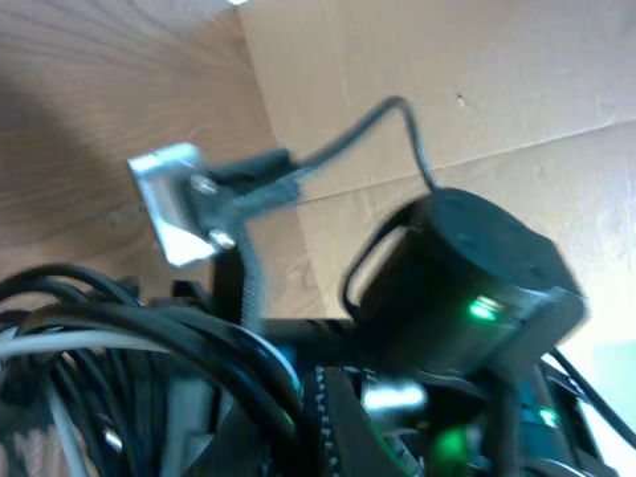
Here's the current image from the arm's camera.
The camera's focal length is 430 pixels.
[request] How much distance separates the camera from the point at (139, 210)?
A: 0.226 metres
B: 0.438 metres
[reply] B: 0.438 metres
[request] Depth to the point at (594, 203), please.
A: 1.714 metres
B: 0.800 metres
[reply] B: 0.800 metres
[request] What distance separates the point at (266, 44) from the camera?
A: 0.850 metres
B: 2.353 metres
C: 1.194 metres
D: 1.676 metres
[reply] A: 0.850 metres
[request] Could you estimate how far the point at (567, 88) is from the camera?
A: 0.758 metres
B: 0.447 metres
[reply] A: 0.758 metres
[request] Compare the depth of the point at (331, 29) and the point at (1, 41). Which is farther?
A: the point at (331, 29)
B: the point at (1, 41)
[reply] A: the point at (331, 29)
[request] depth from camera for the point at (130, 212)
A: 0.645 metres
B: 0.424 metres
C: 0.278 metres
[reply] B: 0.424 metres
